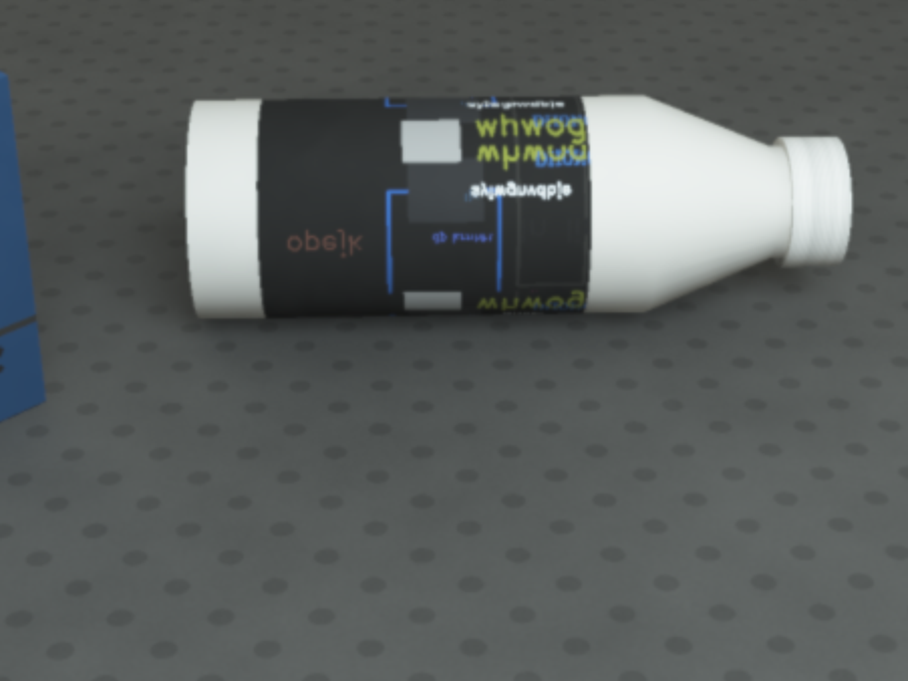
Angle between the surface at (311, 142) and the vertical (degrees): 60 degrees
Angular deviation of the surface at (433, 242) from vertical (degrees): 7 degrees
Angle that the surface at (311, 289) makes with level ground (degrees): 69 degrees
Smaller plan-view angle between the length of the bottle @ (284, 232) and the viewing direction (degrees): 88 degrees
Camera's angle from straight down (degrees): 61 degrees
